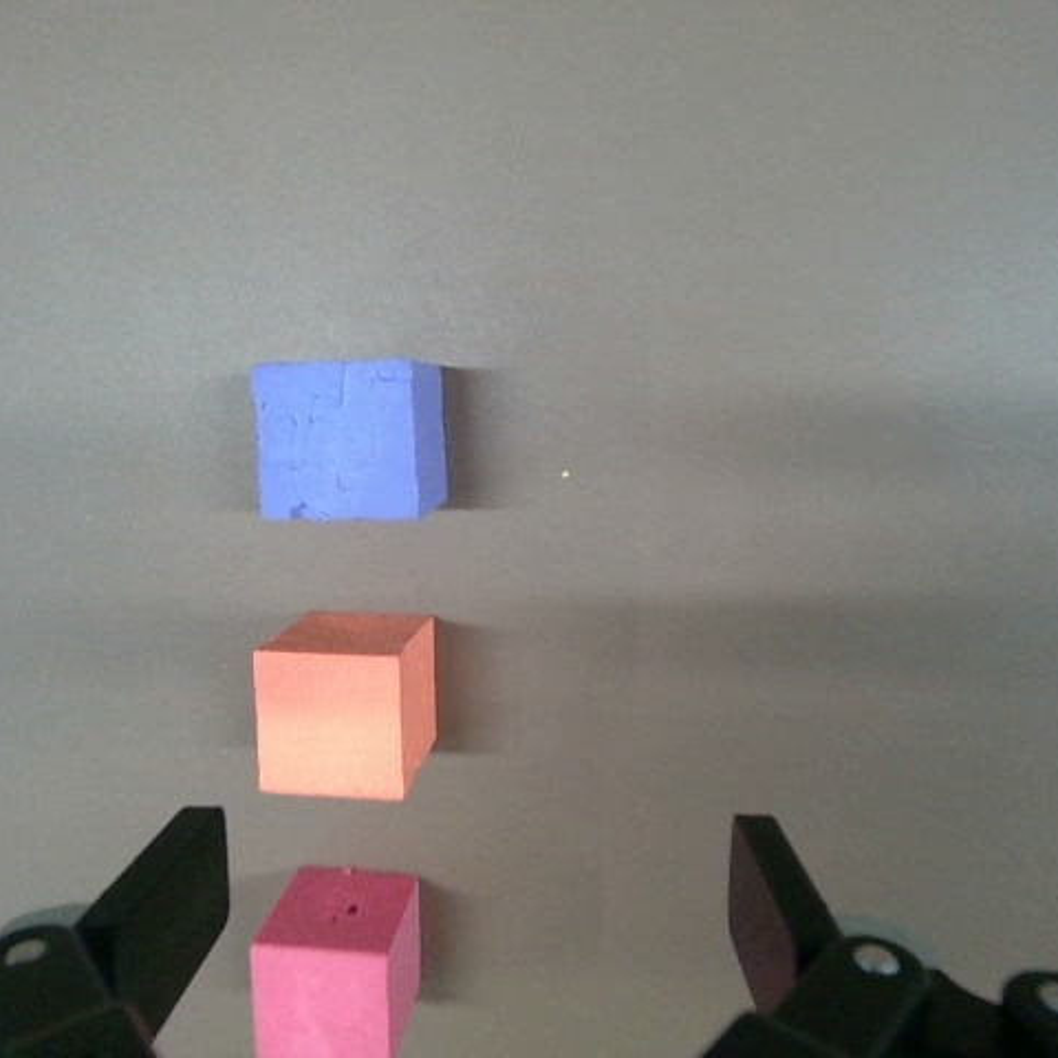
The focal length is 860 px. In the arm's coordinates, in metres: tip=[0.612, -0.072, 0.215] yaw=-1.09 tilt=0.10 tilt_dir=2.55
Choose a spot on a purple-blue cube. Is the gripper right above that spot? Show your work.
Purple-blue cube: at (347, 428)
Spot straight below the gripper: (554, 610)
Gap right in the picture ≈ -0.071 m
Gap up in the picture ≈ 0.084 m
Picture right, in the arm's axes = (cos(yaw), sin(yaw)) = (cos(-1.09), sin(-1.09)) = (0.462, -0.887)
Picture up, in the arm's axes = (-sin(yaw), cos(yaw)) = (0.887, 0.462)
Move = gap right × picture right + gap up × picture up = -0.071 × (0.462, -0.887) + 0.084 × (0.887, 0.462) = (0.042, 0.102) m
New position = tip + move = (0.612, -0.072) + (0.042, 0.102) = (0.654, 0.030) m
Length of the move = √(0.042² + 0.102²) = 0.110 m
Lined up (within 0.02 m)? 0.110 ≥ 0.02, so no
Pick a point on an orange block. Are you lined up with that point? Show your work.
Orange block: at (342, 684)
Spot straight below the gripper: (554, 610)
Gap right in the picture ≈ -0.079 m
Gap up in the picture ≈ -0.015 m
Picture right, in the arm's axes = (cos(yaw), sin(yaw)) = (cos(-1.09), sin(-1.09)) = (0.462, -0.887)
Picture up, in the arm's axes = (-sin(yaw), cos(yaw)) = (0.887, 0.462)
Move = gap right × picture right + gap up × picture up = -0.079 × (0.462, -0.887) + (-0.015) × (0.887, 0.462) = (-0.050, 0.063) m
New position = tip + move = (0.612, -0.072) + (-0.050, 0.063) = (0.562, -0.009) m
Length of the move = √((-0.050)² + 0.063²) = 0.080 m
Lined up (within 0.02 m)? 0.080 ≥ 0.02, so no
